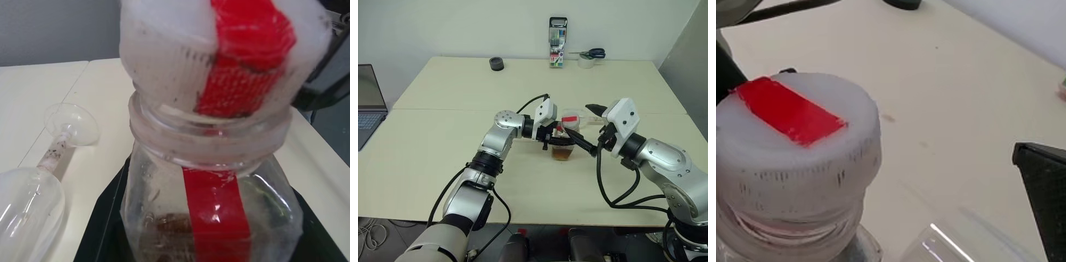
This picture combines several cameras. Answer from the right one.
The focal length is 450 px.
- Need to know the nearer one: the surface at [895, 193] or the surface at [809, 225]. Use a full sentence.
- Weighing the surface at [895, 193] against the surface at [809, 225] for camera distance, the nearer is the surface at [809, 225].
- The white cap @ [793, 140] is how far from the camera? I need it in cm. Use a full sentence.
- The distance from the camera to the white cap @ [793, 140] is 9 cm.
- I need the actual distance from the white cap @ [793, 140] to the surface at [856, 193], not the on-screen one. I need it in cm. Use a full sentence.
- Measured in 3D, the distance from the white cap @ [793, 140] to the surface at [856, 193] is 2 cm.
